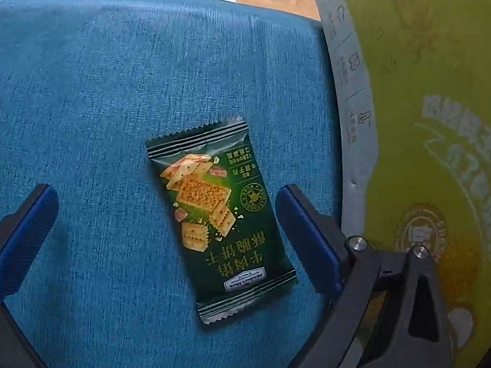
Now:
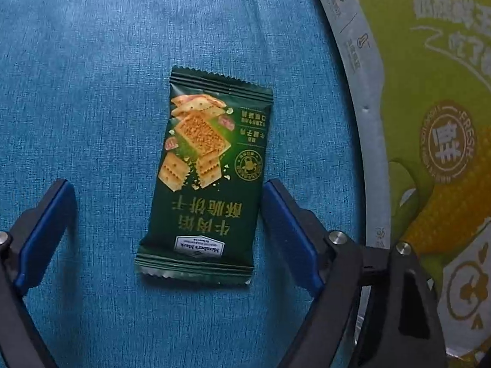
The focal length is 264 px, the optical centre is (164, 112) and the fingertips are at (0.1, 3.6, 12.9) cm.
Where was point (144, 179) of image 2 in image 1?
[130, 225]
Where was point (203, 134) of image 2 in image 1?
[203, 193]
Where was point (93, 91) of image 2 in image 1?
[90, 132]
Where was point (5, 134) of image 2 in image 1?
[1, 158]
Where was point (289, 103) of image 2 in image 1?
[280, 167]
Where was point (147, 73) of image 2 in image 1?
[145, 121]
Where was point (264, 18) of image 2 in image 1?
[270, 74]
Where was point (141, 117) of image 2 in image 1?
[133, 165]
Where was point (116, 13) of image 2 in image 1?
[121, 51]
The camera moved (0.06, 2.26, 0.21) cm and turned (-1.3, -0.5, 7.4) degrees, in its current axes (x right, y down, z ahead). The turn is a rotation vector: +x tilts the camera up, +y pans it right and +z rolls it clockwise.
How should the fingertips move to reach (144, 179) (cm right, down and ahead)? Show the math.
In image 1: (130, 225)
Lens distortion: too large to triangulate
Depth by eye: about 11.6 cm
Right of the camera = (x - centre x) * depth / focal length = (144 - 164) * 11.6 / 264 = -0.9 cm
Down from the camera = (y - centre y) * depth / focal length = (179 - 112) * 11.6 / 264 = 2.9 cm
From the fingertips = (right, down, depth) - fingertips = (-0.9, 2.9, 11.6) - (0.1, 3.6, 12.9) = (-1.0, -0.7, -1.3) cm
Between the fingers? yes
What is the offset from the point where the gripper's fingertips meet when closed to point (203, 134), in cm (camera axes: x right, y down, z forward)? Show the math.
In image 1: (203, 193)
Lens distortion: small
Corrected for the turn = (203, 193) rotated by (1.3, 0.5, -7.4) degrees = (215, 181)
Parallax in y = 181 - 134 = 47 px
Pixels from centre = 181 - 112 = 69 px
Depth = (focal length * move down - pixels from centre * move ahead) / parallax = (264 * 2.26 - 69 * 0.21) / 47 = (596.64 - 14.49) / 47 = 582.15 / 47 = 12.4 cm
Right of the camera = (x - centre x) * depth / focal length = (203 - 164) * 12.4 / 264 = 1.8 cm
Down from the camera = (y - centre y) * depth / focal length = (134 - 112) * 12.4 / 264 = 1.0 cm
From the fingertips = (right, down, depth) - fingertips = (1.8, 1.0, 12.4) - (0.1, 3.6, 12.9) = (1.7, -2.6, -0.5) cm
Between the fingers? no
